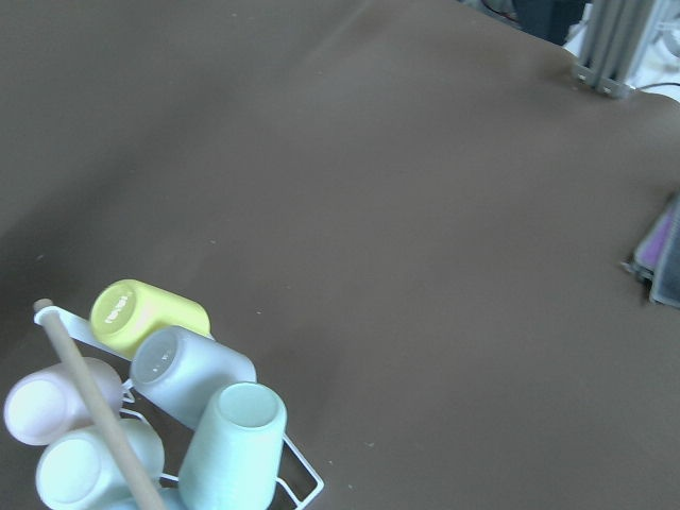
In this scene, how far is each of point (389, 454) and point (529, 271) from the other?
0.229 metres

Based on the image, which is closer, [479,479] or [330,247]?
[479,479]

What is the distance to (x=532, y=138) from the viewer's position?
1.865 feet

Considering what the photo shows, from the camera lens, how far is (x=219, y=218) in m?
0.624

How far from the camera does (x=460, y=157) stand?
1.904 ft

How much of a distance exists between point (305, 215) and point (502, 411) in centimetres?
30.7

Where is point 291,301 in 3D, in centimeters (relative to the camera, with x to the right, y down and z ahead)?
(-5.6, 5.4, 55.0)

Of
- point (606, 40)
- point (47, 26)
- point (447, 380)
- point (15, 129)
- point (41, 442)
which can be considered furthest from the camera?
point (47, 26)

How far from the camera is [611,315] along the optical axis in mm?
466

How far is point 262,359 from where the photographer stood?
528mm

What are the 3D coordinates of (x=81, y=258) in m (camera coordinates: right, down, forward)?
(-0.343, 0.007, 0.648)

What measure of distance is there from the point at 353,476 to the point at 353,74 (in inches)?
19.93

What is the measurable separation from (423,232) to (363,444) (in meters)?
0.233

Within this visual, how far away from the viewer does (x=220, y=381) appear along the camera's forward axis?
39.2 centimetres

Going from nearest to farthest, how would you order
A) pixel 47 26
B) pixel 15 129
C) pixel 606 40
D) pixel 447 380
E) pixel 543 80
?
pixel 447 380 → pixel 606 40 → pixel 543 80 → pixel 15 129 → pixel 47 26

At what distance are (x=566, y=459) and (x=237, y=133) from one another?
0.549 m

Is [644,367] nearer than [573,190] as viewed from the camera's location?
Yes

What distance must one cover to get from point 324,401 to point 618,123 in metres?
0.443

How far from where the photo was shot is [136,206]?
26.22 inches

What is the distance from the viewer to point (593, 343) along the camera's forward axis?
45.9 centimetres

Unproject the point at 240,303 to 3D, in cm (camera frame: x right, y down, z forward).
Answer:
(-11.6, 5.7, 56.4)

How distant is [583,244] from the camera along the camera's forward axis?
501mm
